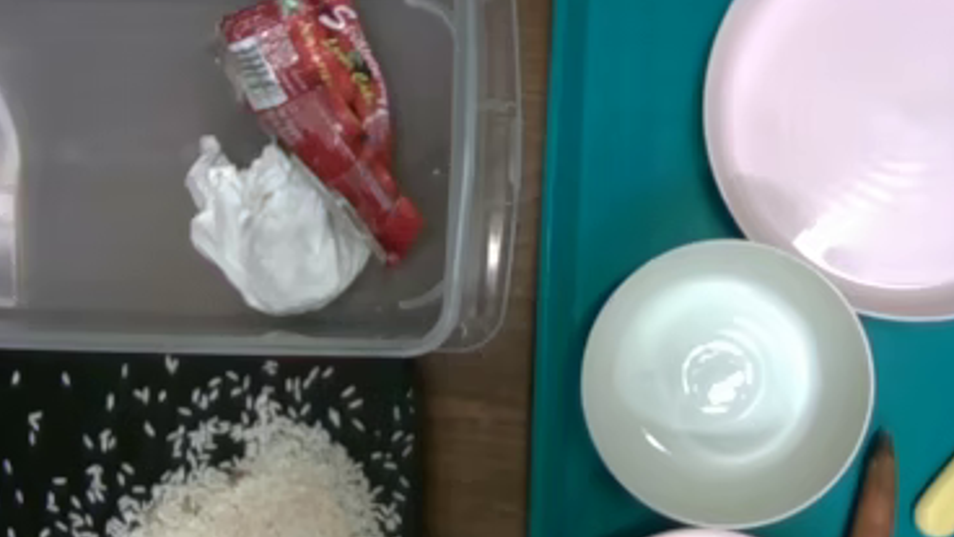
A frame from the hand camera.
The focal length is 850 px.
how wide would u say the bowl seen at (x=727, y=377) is 12 cm
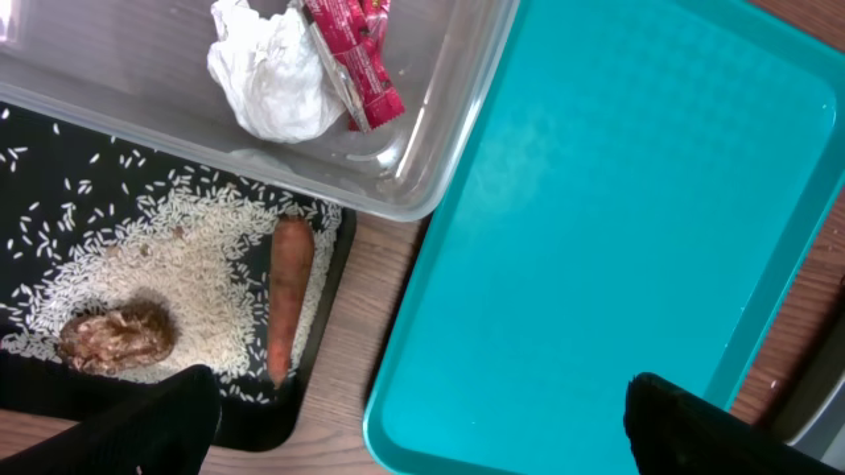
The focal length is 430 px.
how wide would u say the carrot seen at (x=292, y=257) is 2 cm
